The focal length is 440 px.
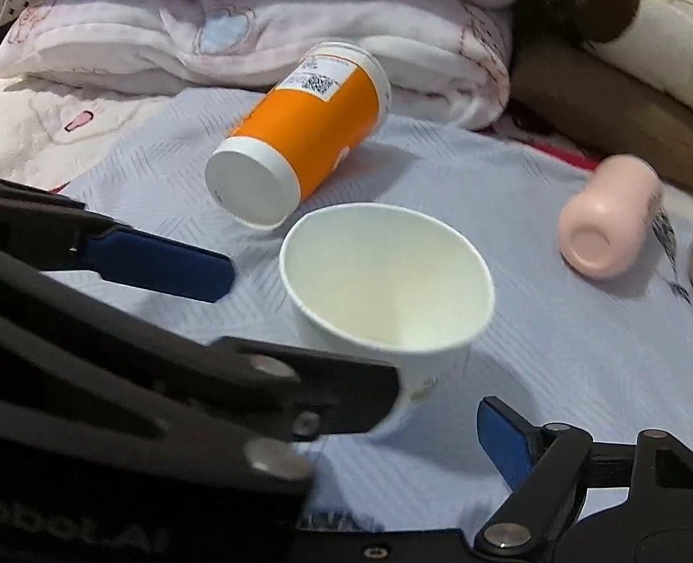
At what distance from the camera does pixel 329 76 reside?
276mm

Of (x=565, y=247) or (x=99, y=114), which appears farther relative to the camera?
(x=99, y=114)

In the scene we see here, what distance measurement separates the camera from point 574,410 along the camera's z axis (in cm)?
20.1

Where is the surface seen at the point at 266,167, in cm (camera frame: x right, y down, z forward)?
(-4.4, -6.2, 23.5)

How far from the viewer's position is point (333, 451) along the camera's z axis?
0.182 meters

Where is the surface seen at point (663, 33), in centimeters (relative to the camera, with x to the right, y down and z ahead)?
(31.8, -26.5, 31.8)

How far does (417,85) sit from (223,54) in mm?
192

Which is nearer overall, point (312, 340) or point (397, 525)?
point (312, 340)

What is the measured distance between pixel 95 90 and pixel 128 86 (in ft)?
0.185

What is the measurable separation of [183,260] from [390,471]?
0.393 ft

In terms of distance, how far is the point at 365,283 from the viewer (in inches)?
5.70

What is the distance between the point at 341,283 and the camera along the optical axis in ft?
0.468

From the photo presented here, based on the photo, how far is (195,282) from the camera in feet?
0.479

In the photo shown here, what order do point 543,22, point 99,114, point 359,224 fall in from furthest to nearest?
point 543,22 → point 99,114 → point 359,224

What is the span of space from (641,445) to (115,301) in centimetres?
24.7

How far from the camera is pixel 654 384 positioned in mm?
214

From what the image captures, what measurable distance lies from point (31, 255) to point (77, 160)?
1.083ft

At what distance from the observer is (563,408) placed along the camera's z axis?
0.664 feet

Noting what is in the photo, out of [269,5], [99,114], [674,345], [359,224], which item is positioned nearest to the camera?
[359,224]

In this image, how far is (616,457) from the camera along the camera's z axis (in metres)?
0.081

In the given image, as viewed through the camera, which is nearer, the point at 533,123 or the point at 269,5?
the point at 269,5

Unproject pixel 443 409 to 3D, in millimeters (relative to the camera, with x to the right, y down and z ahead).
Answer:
(45, 60, 200)

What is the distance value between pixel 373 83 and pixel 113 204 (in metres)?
0.206
